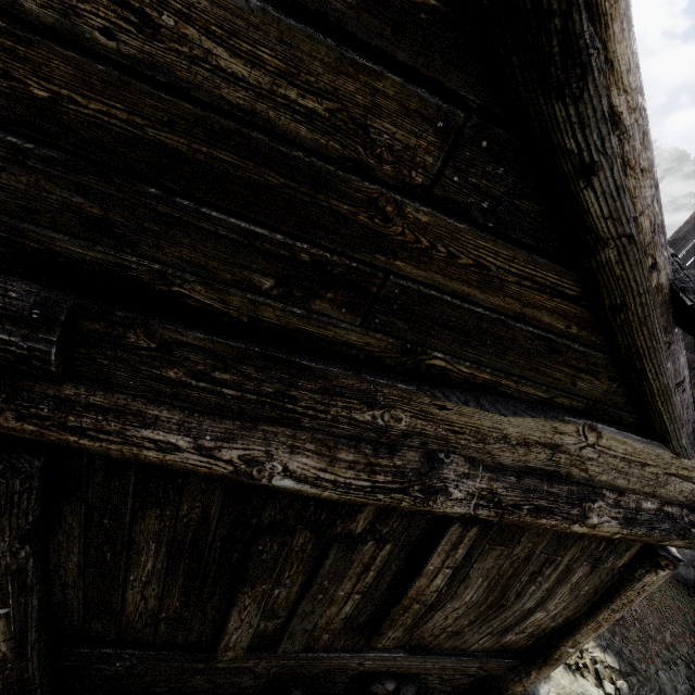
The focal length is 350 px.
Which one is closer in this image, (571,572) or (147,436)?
(147,436)

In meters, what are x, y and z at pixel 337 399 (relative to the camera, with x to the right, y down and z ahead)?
(-0.05, 0.26, 1.75)

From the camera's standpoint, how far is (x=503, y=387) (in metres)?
1.90

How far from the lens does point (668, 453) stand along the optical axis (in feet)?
7.45

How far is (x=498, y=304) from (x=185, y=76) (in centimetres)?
142

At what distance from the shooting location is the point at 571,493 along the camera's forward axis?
2.21 meters

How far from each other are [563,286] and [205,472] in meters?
1.93

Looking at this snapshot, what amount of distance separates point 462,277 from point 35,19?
155 centimetres

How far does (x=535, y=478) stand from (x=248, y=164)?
2271mm

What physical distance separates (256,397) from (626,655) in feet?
34.8

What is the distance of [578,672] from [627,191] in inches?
385

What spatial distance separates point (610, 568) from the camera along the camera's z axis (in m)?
2.90

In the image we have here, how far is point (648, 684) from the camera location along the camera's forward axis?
23.4 ft

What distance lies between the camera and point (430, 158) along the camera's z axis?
1185 millimetres

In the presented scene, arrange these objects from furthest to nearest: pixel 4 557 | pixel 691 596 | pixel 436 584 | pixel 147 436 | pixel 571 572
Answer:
1. pixel 691 596
2. pixel 571 572
3. pixel 436 584
4. pixel 4 557
5. pixel 147 436

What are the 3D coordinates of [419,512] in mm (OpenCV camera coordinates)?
(459, 1045, 2207)

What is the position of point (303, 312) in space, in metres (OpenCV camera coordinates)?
(-0.20, -0.16, 1.55)

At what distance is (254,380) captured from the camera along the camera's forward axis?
1654 mm

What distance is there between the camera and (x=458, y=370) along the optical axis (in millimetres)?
1812

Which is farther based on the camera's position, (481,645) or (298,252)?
(481,645)

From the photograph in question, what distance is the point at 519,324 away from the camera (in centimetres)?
164

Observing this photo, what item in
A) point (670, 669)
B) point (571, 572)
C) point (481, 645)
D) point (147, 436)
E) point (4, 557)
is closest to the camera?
point (147, 436)

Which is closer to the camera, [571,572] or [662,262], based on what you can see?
[662,262]
